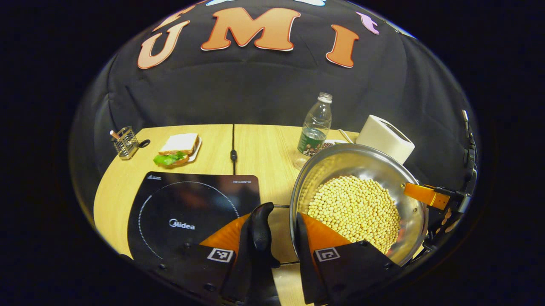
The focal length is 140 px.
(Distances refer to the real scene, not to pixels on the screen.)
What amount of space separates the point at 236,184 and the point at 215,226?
0.109m

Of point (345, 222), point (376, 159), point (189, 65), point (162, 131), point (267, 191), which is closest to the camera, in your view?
point (345, 222)

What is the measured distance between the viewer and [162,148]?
31.7cm

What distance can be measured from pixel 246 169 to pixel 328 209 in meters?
0.247

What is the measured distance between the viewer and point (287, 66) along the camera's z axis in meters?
0.425

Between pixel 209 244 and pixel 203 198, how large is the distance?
171mm

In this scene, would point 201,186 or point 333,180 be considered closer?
point 333,180

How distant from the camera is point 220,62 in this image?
0.377m

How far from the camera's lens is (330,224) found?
13.8 centimetres

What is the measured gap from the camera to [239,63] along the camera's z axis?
396 mm

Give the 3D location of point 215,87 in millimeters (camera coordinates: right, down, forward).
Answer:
(-229, -307, 448)

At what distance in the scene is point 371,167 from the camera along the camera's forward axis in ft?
0.608

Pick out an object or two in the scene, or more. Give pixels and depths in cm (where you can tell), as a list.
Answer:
- clear bottle [316,127]
- steel pot [337,164]: 18.2 cm
- black cooktop [191,212]: 18.7 cm
- small wire holder [124,143]
- sandwich [177,148]: 32.9 cm
- white toaster [385,137]: 29.4 cm

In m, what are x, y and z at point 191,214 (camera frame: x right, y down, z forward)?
(-0.139, 0.117, 0.184)

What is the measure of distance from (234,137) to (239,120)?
133 millimetres

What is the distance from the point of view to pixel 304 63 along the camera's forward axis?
419mm

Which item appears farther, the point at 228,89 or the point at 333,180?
the point at 228,89

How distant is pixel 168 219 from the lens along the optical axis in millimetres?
159
